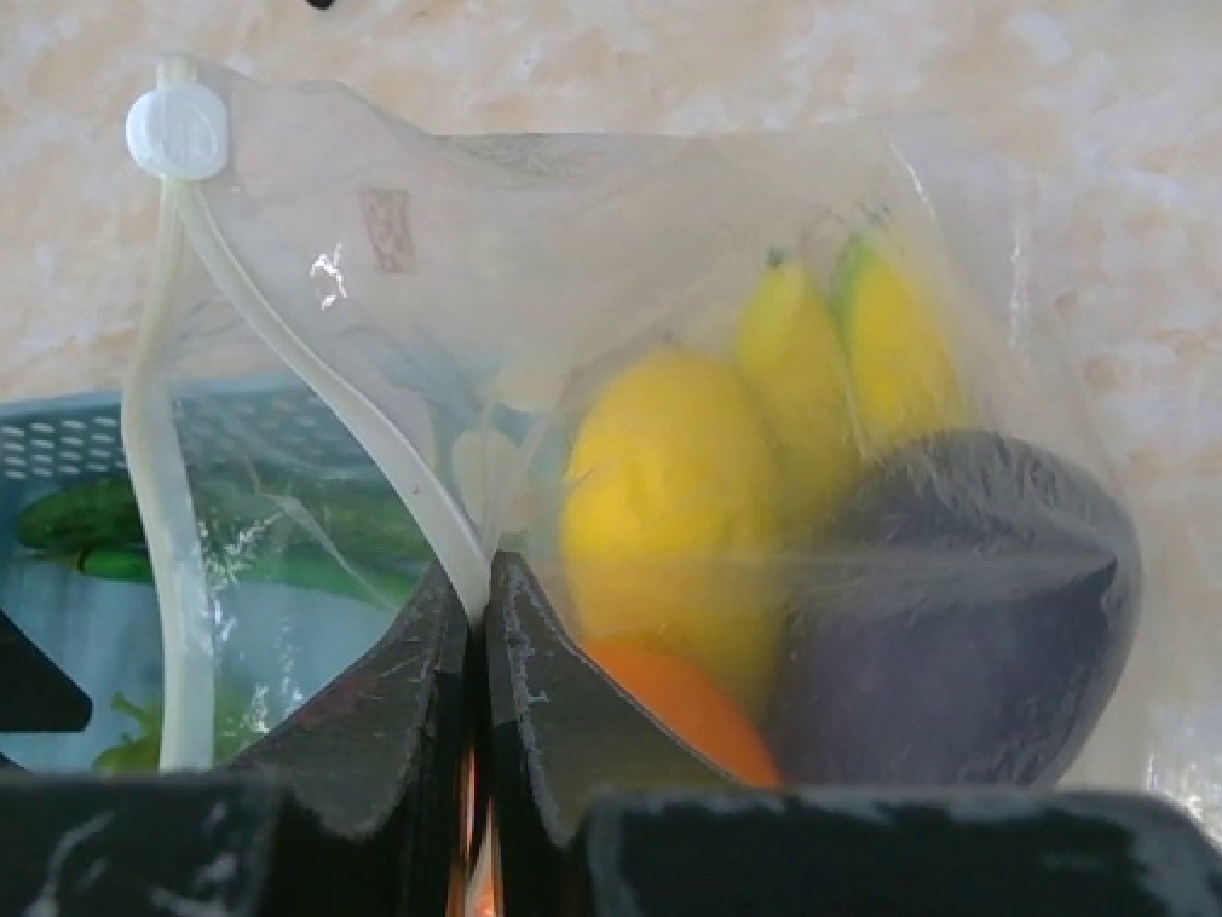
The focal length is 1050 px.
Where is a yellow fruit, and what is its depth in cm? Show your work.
Position in the image: (669, 526)
Endpoints: (560, 529), (780, 529)
Size in pixels = 780 - 560 = 220 px
Real size ≈ 5.6 cm
Distance from the camera = focal length · real size / size in pixels = 1050 · 5.6 / 220 = 26.7 cm
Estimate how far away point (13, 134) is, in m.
0.56
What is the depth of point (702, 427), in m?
0.27
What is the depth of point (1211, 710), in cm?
29.5
